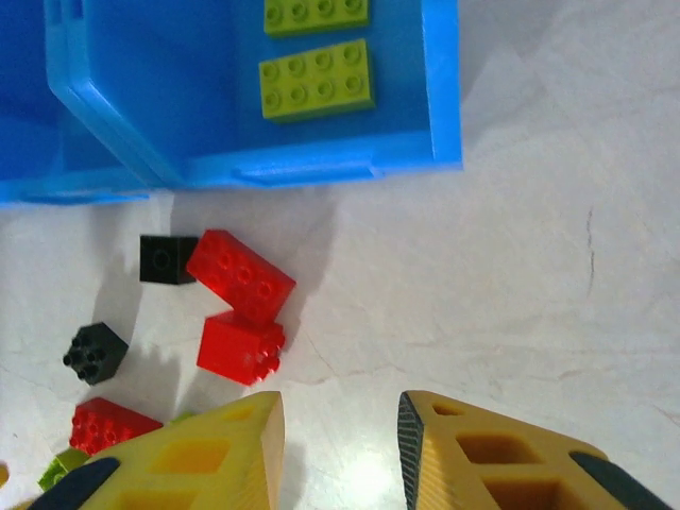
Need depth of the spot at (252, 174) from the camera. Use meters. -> About 0.215 m
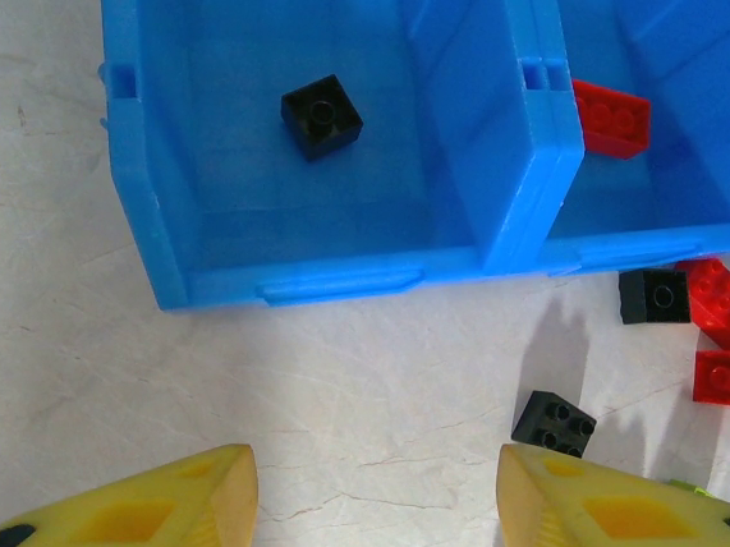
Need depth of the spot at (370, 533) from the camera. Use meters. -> About 0.255 m
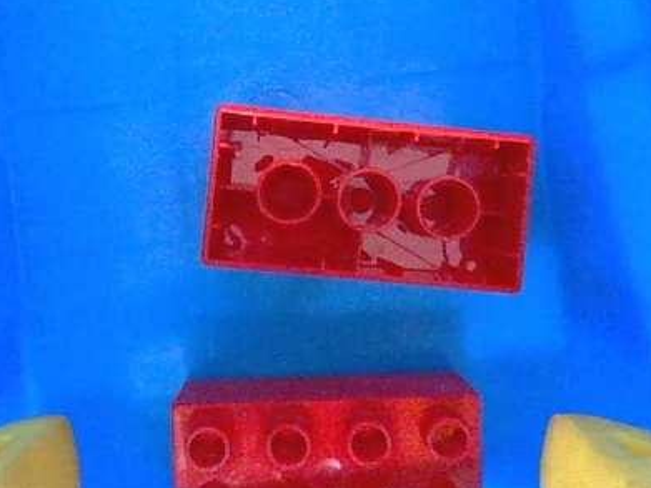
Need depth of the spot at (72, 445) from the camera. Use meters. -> About 0.097 m
